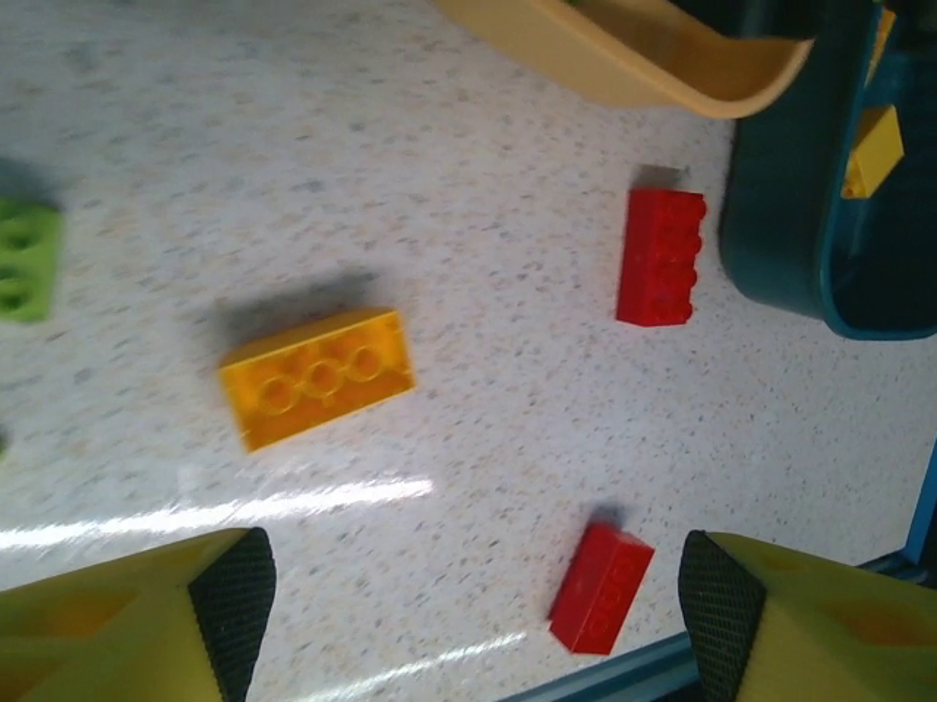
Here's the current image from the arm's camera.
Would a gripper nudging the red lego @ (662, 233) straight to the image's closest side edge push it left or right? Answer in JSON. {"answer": "right"}
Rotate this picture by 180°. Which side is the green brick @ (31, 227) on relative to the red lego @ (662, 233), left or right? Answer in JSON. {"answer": "right"}
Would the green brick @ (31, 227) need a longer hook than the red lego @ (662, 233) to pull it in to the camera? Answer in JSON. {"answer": "no"}
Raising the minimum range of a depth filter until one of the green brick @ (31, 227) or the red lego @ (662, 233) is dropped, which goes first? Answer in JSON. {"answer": "the green brick"}
